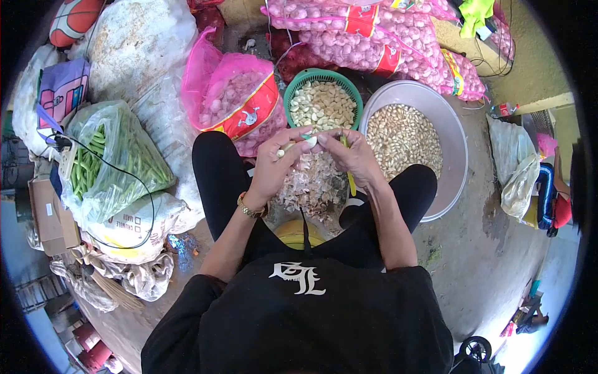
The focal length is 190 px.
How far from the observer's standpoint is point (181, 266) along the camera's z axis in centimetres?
88.4

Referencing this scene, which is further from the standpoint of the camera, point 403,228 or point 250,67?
point 250,67

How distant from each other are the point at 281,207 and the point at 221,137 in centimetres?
48.0

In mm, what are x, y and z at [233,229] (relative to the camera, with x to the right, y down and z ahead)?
(-101, 72, 314)

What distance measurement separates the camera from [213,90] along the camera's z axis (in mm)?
536

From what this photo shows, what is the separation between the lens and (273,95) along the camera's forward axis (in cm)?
53.5

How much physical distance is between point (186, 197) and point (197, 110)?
284mm

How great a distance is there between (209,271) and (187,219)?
0.411 meters

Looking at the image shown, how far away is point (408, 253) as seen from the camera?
0.310 meters

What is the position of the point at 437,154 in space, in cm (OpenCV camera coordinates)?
(73.2, -16.5, 75.8)

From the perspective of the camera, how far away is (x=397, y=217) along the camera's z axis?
0.314 meters

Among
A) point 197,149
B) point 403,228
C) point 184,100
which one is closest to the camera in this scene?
point 403,228

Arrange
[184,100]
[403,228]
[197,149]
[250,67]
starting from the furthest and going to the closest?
1. [250,67]
2. [184,100]
3. [197,149]
4. [403,228]

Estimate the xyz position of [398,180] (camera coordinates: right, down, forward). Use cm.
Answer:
(28.0, -1.8, 45.2)

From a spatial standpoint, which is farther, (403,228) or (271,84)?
(271,84)

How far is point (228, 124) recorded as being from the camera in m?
0.537

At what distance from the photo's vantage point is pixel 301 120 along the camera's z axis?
29.02 inches

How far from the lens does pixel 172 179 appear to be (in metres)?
0.501

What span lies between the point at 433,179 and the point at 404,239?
0.187 meters

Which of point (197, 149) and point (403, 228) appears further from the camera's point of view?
point (197, 149)

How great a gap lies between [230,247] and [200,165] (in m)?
0.200

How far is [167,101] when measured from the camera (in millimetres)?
421

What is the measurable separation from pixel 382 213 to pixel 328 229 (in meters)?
0.543
